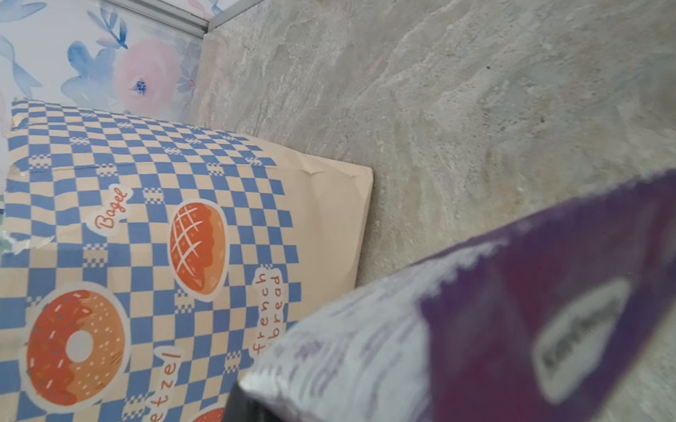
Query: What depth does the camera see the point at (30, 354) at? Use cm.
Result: 15.3 cm
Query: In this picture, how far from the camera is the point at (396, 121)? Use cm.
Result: 35.6 cm
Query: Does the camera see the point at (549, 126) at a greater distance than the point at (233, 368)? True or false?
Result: true
